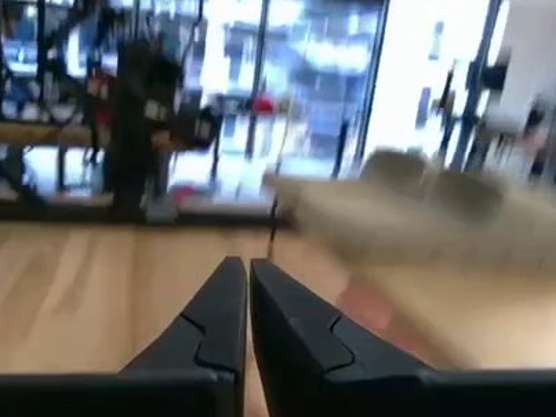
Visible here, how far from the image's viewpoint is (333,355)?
64 mm

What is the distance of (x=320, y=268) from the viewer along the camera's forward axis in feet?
2.320

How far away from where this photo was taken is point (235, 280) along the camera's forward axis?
9.1 cm

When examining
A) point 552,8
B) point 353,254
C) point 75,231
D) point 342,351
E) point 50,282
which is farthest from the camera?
point 552,8

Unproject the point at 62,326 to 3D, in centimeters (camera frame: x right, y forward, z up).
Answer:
(-22.3, 44.1, -12.3)

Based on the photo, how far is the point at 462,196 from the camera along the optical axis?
15.35 inches

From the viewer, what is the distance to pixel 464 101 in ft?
13.772

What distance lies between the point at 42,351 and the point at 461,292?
14.21 inches

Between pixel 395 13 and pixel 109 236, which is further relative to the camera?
pixel 395 13

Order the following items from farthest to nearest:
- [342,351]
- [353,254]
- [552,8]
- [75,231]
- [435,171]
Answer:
[552,8] > [75,231] > [435,171] > [353,254] > [342,351]

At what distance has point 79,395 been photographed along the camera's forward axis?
0.109ft

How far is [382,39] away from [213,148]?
396.0cm

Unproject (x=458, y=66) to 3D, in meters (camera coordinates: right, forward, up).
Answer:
(1.582, 4.203, 1.258)

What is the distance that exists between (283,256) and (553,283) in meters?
0.429

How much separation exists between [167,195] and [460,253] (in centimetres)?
56.2

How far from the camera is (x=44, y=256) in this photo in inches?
22.79

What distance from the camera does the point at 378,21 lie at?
411.5 centimetres

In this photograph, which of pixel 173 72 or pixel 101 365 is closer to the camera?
pixel 101 365

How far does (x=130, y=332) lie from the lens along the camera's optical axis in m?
0.457

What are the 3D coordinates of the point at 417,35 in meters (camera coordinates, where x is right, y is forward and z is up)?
(1.220, 4.157, 1.542)

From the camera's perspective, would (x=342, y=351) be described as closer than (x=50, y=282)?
Yes

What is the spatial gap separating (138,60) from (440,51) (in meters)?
4.137

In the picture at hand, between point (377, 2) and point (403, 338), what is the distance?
13.799 ft
